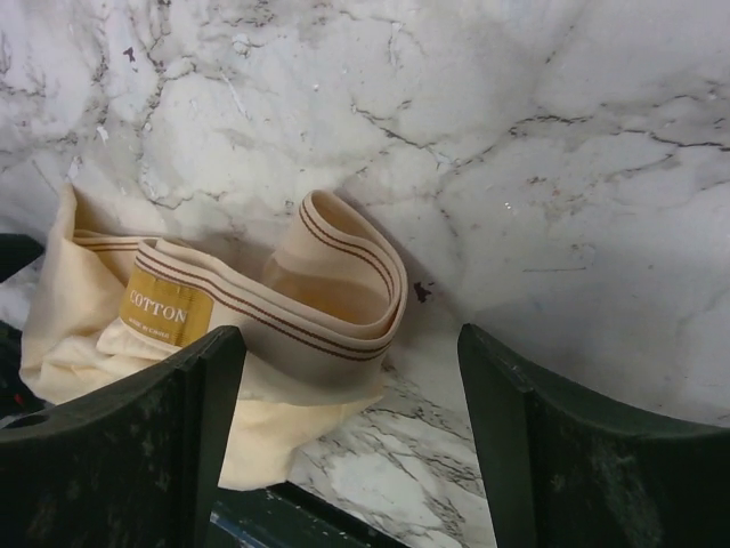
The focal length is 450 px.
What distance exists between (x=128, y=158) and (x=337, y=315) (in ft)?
0.43

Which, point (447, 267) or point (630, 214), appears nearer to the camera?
point (630, 214)

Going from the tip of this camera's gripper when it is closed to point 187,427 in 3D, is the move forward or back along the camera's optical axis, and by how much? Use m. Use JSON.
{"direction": "back", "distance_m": 0.049}

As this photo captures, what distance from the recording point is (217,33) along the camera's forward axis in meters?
0.16

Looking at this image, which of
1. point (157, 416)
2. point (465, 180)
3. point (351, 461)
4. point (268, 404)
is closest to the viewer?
point (157, 416)

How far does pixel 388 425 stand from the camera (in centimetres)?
19.0

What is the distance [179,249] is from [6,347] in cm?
35.4

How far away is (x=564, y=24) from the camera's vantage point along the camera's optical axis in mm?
105

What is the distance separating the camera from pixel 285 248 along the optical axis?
16.2 cm

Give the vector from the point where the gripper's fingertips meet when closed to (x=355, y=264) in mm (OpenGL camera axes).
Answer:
(1, 24, -3)

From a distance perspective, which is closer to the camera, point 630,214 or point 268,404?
point 630,214

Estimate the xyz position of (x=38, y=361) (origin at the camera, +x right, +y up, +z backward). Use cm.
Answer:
(-17.9, -4.5, -23.9)

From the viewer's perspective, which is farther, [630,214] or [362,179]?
[362,179]

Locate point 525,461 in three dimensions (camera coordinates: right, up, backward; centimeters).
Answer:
(2.9, -3.5, -8.3)

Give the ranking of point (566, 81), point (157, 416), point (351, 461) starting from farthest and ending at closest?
1. point (351, 461)
2. point (566, 81)
3. point (157, 416)

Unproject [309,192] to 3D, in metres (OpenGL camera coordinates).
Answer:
(-0.021, 0.031, -0.163)

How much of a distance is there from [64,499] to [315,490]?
196mm

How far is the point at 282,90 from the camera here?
152 millimetres

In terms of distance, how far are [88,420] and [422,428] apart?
0.438 feet

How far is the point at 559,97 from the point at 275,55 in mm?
92

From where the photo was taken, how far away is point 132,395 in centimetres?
8.6

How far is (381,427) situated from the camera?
7.58 inches

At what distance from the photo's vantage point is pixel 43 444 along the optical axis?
2.23 inches

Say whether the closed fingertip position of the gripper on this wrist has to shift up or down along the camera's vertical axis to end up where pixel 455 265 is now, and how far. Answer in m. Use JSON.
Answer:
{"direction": "up", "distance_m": 0.023}

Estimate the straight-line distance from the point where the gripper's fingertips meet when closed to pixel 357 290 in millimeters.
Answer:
17

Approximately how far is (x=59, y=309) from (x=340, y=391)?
0.17m

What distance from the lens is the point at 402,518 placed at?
0.690 feet
